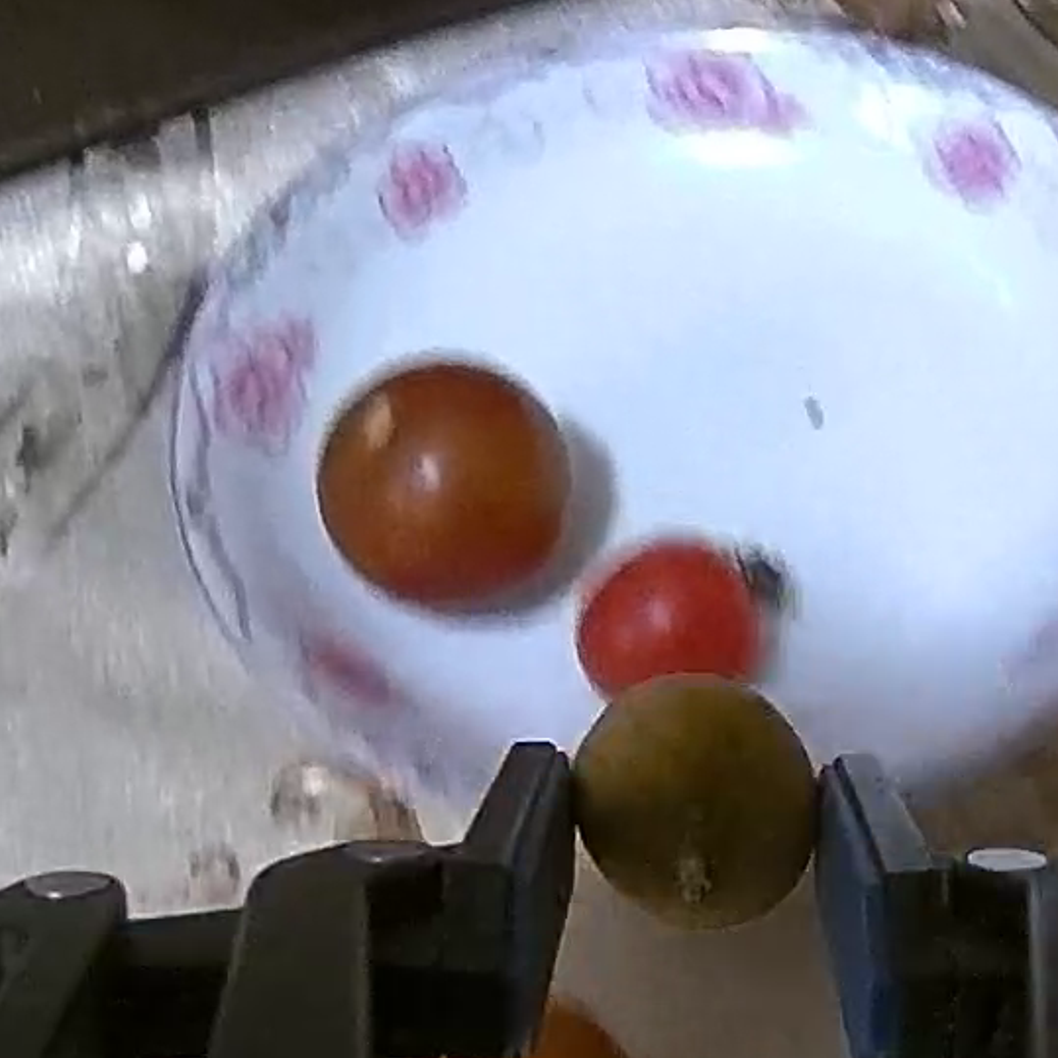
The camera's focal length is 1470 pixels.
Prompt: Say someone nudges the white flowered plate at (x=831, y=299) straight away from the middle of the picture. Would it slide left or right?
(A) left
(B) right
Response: (B)

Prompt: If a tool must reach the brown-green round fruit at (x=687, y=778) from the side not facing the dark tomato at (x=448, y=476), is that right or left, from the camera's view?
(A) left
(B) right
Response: (B)

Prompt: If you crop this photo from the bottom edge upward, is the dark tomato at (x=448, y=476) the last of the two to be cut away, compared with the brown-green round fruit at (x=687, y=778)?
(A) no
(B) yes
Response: (B)

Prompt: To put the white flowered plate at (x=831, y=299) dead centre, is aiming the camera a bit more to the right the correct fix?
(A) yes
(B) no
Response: (A)

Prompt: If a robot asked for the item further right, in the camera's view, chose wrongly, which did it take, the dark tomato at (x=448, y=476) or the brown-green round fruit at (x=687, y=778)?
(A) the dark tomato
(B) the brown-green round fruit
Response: (A)

